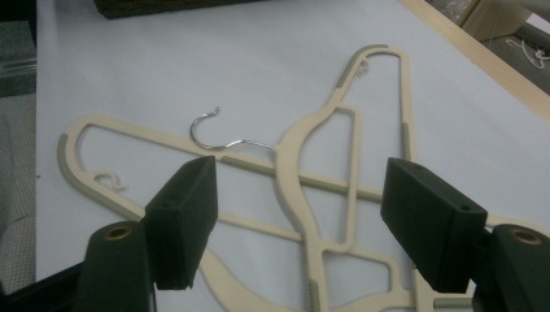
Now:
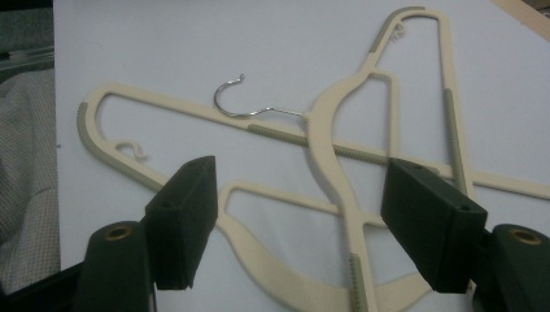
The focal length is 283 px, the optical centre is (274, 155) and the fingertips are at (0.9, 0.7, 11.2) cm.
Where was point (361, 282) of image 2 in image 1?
[318, 306]
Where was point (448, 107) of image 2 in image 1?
[404, 140]
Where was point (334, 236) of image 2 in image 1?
[296, 263]
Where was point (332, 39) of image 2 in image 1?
[303, 74]
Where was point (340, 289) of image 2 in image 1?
[299, 311]
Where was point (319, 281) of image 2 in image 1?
[281, 305]
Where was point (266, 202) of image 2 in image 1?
[235, 230]
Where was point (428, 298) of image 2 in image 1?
out of view
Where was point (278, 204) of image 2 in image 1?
[246, 232]
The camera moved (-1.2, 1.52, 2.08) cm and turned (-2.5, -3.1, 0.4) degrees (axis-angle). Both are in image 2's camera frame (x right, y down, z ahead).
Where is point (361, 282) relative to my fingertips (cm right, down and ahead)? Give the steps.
Match in image 1: (318, 306)
Lens distortion: small
Corrected for the turn = (318, 306) rotated by (2.5, 3.1, -0.4) degrees = (334, 292)
Shift in x = 334 - 361 = -27 px
Pixels from centre = 334 - 274 = 60 px
Depth = (focal length * move right - pixels from centre * move ahead) / shift = (283 * (-1.2) - 60 * 2.08) / (-27) = (-339.6 - 124.8) / (-27) = -464.4 / (-27) = 17.2 cm
Right of the camera = (x - centre x) * depth / focal length = (361 - 274) * 17.2 / 283 = 5.3 cm
Down from the camera = (y - centre y) * depth / focal length = (282 - 155) * 17.2 / 283 = 7.7 cm
Offset = (right, down, depth) - fingertips = (5.3, 7.7, 17.2) - (0.9, 0.7, 11.2) = (4.4, 7.0, 6.0) cm
Would closing now pinch that exact spot? no
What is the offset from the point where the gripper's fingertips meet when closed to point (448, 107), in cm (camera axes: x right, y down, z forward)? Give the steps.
Match in image 1: (404, 140)
Lens distortion: small
Corrected for the turn = (404, 140) rotated by (2.5, 3.1, -0.4) degrees = (423, 126)
Shift in x = 423 - 448 = -25 px
Pixels from centre = 423 - 274 = 149 px
Depth = (focal length * move right - pixels from centre * move ahead) / shift = (283 * (-1.2) - 149 * 2.08) / (-25) = (-339.6 - 309.92) / (-25) = -649.52 / (-25) = 26.0 cm
Right of the camera = (x - centre x) * depth / focal length = (448 - 274) * 26.0 / 283 = 16.0 cm
Down from the camera = (y - centre y) * depth / focal length = (107 - 155) * 26.0 / 283 = -4.4 cm
Offset = (right, down, depth) - fingertips = (16.0, -4.4, 26.0) - (0.9, 0.7, 11.2) = (15.1, -5.1, 14.8) cm
Would closing now pinch that exact spot? no
